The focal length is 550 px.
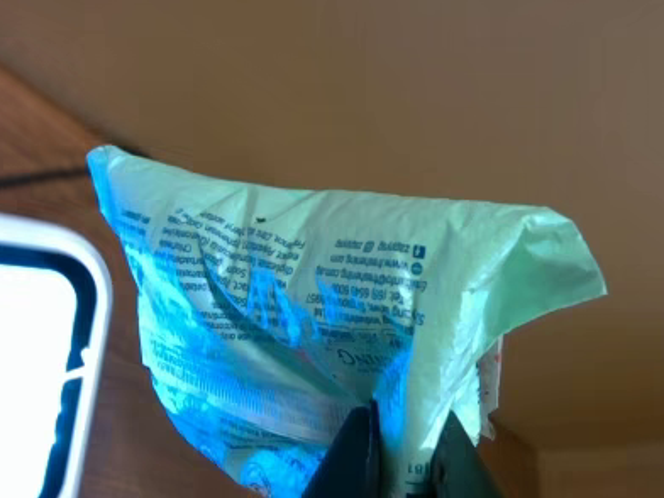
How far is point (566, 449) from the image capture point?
698mm

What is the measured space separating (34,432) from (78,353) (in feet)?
0.079

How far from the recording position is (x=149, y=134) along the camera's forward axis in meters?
0.306

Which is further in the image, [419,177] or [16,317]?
[419,177]

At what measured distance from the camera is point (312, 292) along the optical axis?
3.53 inches

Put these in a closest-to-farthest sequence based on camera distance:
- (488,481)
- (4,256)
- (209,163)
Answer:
(488,481), (4,256), (209,163)

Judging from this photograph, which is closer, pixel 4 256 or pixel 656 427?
pixel 4 256

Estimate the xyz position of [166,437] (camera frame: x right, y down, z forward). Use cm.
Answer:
(-8.3, 9.6, 29.6)

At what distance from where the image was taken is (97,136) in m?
0.306

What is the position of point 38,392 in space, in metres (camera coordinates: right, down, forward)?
(-0.083, 0.041, 0.171)

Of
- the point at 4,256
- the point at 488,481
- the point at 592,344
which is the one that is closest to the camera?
the point at 488,481

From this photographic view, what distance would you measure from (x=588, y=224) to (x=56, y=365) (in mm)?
277

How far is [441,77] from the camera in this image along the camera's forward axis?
242 millimetres

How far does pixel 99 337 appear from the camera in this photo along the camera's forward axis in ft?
0.609

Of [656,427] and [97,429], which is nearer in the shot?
[97,429]

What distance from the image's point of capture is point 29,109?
27.9cm

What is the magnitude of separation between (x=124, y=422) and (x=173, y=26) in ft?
0.606

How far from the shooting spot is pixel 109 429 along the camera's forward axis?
272 mm

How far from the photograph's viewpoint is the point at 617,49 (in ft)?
0.699

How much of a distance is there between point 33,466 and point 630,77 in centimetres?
26.1

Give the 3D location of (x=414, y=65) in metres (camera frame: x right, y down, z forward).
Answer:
(0.037, -0.082, 0.239)

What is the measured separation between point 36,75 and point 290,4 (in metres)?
0.137

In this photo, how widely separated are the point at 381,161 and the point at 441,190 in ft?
0.130
